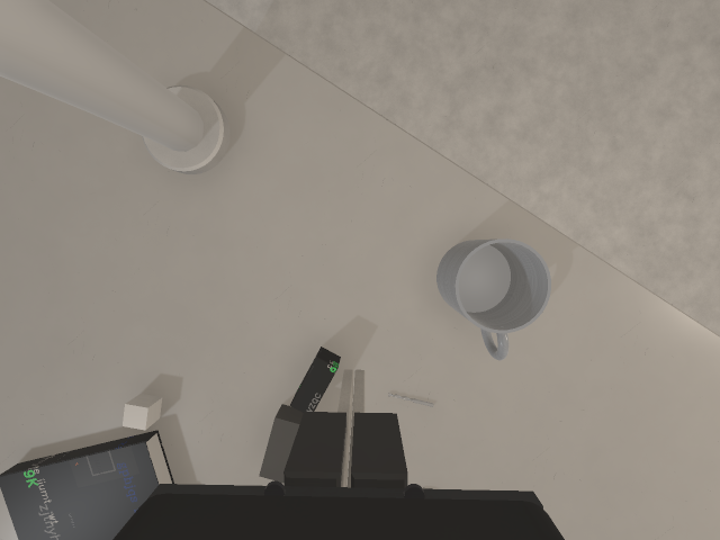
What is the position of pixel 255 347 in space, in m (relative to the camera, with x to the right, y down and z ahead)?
(-0.122, 0.090, 0.398)

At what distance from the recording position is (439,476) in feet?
1.329

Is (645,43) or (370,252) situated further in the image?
(645,43)

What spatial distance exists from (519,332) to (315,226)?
26.3 centimetres

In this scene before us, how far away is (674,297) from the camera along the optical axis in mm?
1052

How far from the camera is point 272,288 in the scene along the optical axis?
0.392 metres

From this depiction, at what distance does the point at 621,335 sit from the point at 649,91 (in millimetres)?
1032

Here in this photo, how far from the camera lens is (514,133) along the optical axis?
1.024 metres

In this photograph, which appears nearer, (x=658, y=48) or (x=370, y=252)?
(x=370, y=252)

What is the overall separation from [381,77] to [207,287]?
902 mm

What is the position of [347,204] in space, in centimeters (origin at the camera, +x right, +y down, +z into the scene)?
(-1.5, -7.4, 38.3)

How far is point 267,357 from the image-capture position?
398 mm

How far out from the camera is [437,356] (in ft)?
1.292

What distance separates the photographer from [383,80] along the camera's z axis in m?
1.021

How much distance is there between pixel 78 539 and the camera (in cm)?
39.6

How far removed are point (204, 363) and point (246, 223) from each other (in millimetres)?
174
